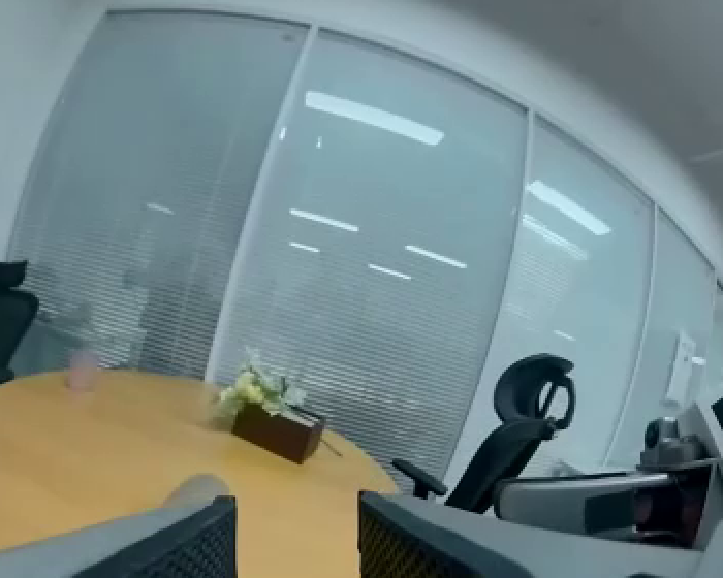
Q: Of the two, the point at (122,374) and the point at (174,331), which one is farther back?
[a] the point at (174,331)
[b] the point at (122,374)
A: [a] the point at (174,331)
